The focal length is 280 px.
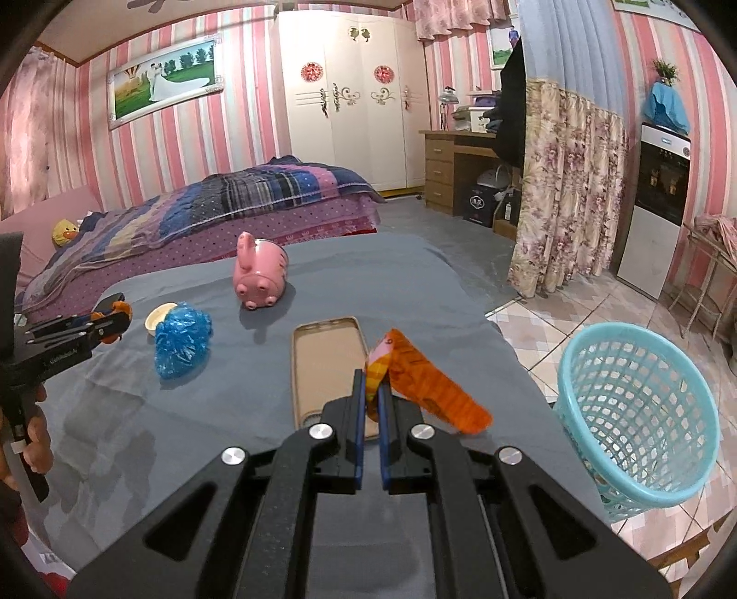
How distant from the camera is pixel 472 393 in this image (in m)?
0.231

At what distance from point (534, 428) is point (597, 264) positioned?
60.56 inches

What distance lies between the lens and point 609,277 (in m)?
1.307

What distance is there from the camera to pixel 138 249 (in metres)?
0.907

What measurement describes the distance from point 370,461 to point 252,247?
281mm

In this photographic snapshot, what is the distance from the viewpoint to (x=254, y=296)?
0.349m

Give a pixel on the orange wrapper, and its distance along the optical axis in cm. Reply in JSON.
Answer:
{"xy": [429, 383], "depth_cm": 12.6}

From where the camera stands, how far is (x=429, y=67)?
2.301 meters

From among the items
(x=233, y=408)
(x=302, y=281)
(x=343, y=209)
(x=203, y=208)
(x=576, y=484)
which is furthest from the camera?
(x=343, y=209)

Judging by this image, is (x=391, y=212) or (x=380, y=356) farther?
(x=391, y=212)

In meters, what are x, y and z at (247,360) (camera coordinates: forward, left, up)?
(0.284, 0.132, -0.062)

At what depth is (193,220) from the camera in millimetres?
1017

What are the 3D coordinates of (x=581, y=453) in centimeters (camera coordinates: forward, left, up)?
(16.0, -17.6, -12.5)

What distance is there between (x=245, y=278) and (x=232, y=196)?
99.7cm

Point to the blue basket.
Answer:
(640,415)

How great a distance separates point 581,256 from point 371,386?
1.556 m

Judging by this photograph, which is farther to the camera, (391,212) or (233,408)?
(391,212)

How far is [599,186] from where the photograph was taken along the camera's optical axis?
3.105 ft

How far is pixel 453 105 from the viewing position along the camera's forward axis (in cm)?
220.5
